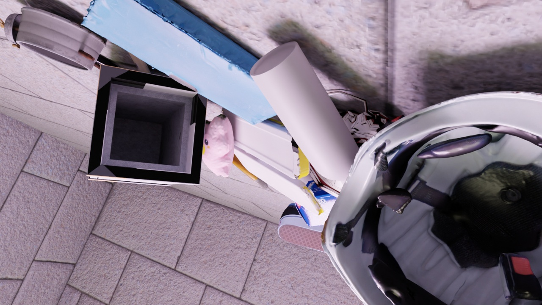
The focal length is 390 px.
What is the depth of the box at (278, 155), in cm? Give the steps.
Opposite edges: (223, 108), (320, 213)
Actual size: about 20.2 cm
Size in pixels = sqrt((320 - 223)^2 + (213 - 108)^2) = 143 px
Depth = focal length * actual size / size in pixels = 390 * 20.2 / 143 = 55.1 cm
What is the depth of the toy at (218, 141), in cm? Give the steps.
Opposite edges: (221, 114), (217, 175)
Actual size: about 9.3 cm
Size in pixels = sqrt((221 - 217)^2 + (175 - 114)^2) = 61 px
Depth = focal length * actual size / size in pixels = 390 * 9.3 / 61 = 59.5 cm
